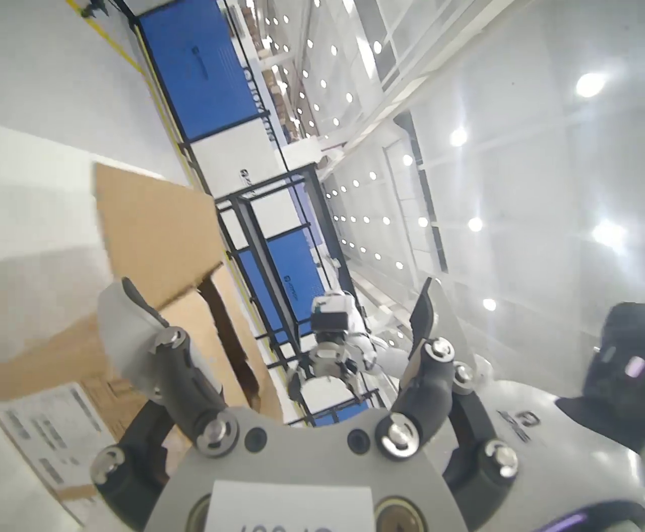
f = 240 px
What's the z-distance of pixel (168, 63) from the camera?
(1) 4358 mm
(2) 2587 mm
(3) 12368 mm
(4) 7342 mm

(2)

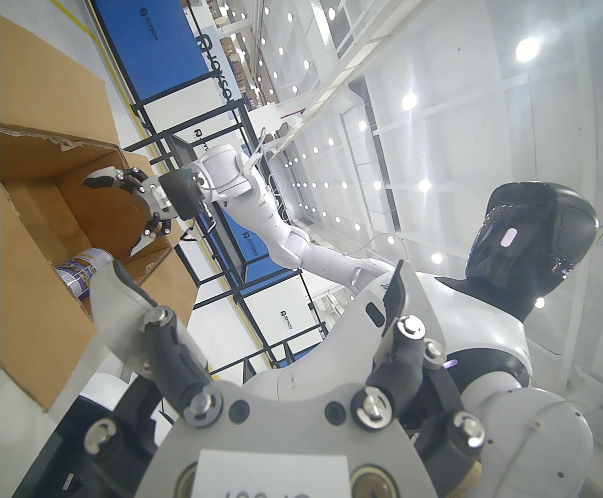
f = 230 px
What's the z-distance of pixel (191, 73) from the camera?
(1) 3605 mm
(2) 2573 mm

(2)

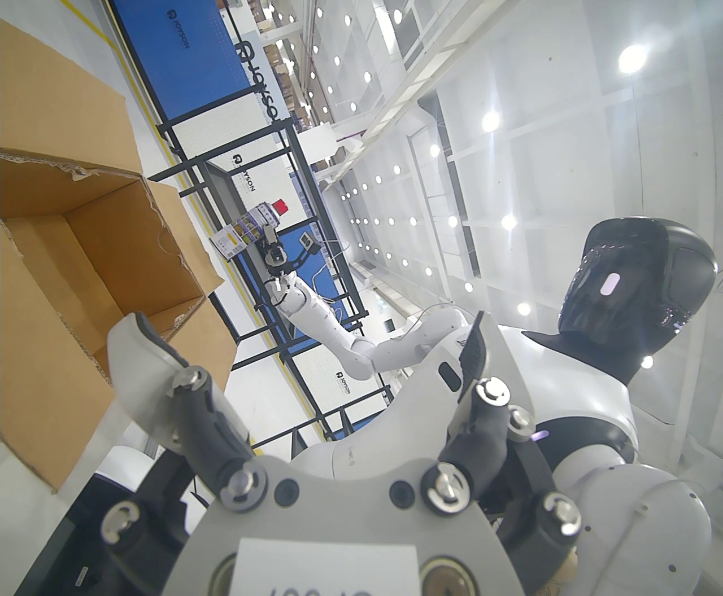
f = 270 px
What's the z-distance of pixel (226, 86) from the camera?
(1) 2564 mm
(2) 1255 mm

(1)

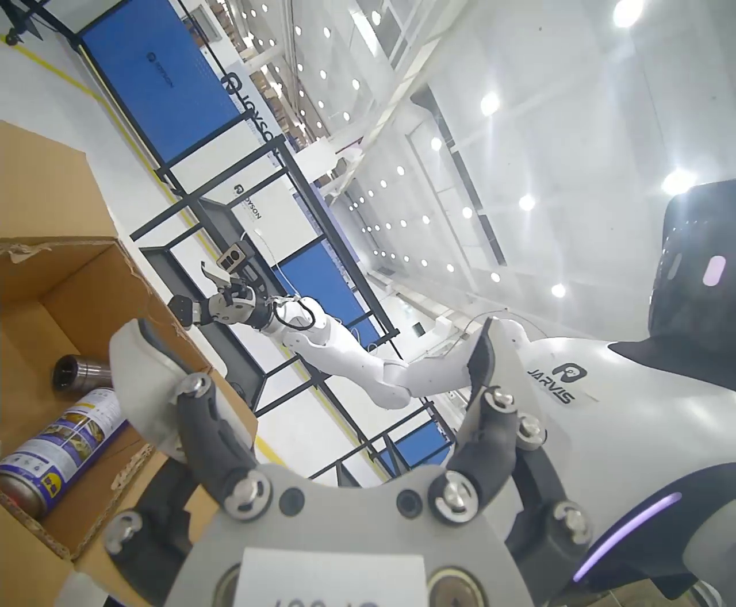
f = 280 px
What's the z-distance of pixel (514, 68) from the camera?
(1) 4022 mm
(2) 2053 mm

(1)

